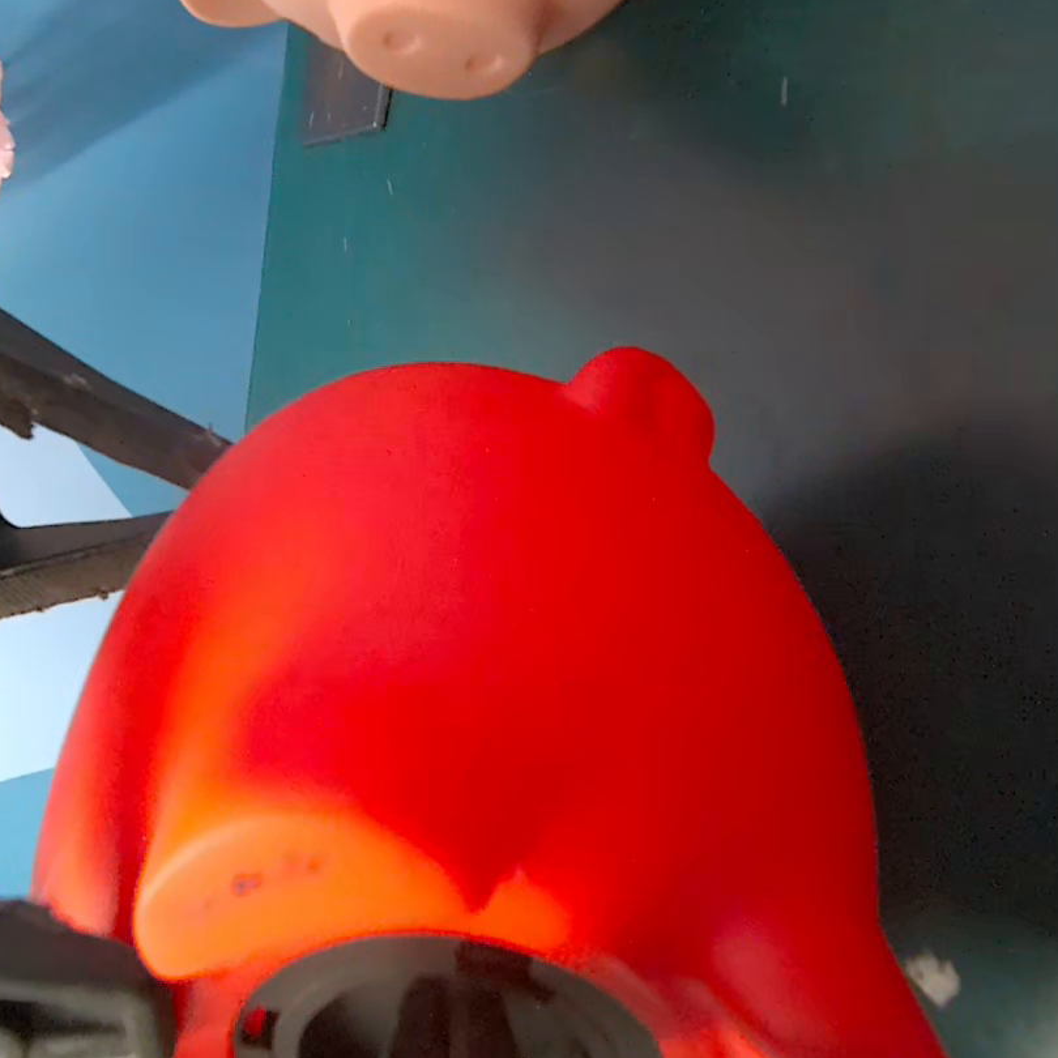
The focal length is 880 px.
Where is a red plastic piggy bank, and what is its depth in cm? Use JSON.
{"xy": [468, 698], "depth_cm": 7.8}
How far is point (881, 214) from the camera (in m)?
0.126
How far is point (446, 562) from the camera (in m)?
0.085
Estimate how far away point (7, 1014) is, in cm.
8.5
